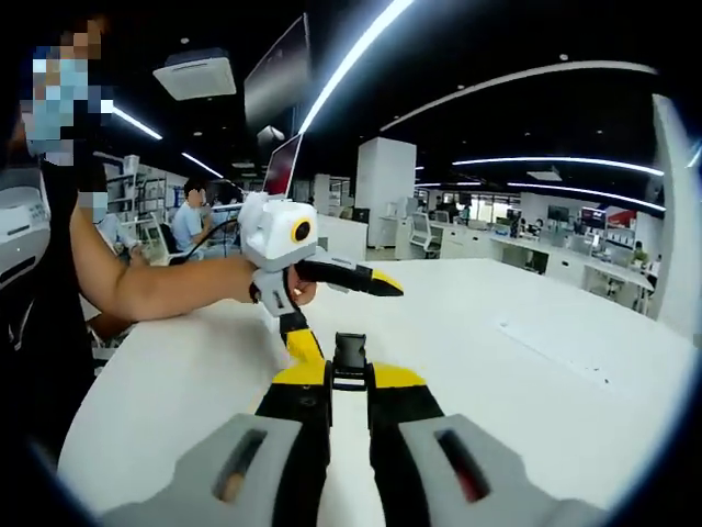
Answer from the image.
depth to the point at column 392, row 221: 5.00 metres
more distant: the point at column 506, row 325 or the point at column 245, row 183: the point at column 245, row 183
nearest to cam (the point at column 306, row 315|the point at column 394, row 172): the point at column 306, row 315
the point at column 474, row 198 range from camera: 4.95 metres
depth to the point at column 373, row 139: 4.84 metres
